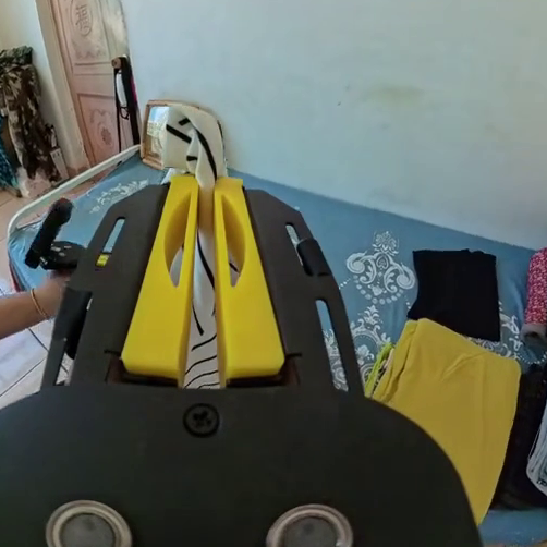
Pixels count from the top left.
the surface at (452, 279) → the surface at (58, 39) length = 3.18 meters.
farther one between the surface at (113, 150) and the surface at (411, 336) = The surface at (113, 150).
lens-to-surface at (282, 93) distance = 1.24 meters.
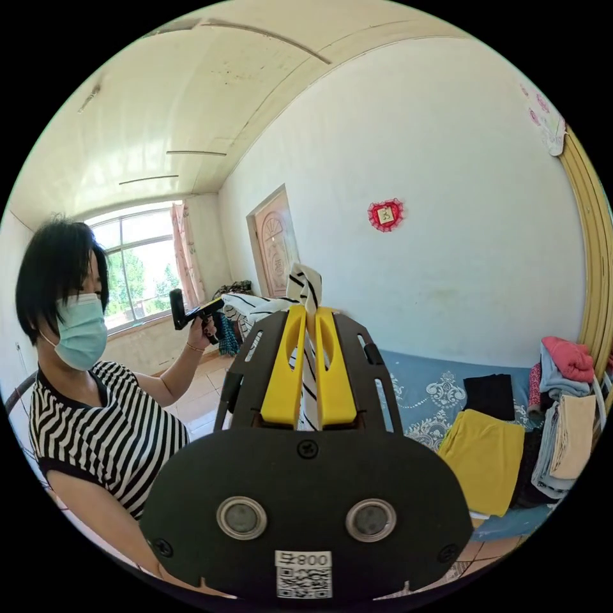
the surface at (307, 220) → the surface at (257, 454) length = 2.12 meters.
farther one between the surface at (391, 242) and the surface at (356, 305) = The surface at (356, 305).
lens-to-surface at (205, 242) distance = 3.43 meters.
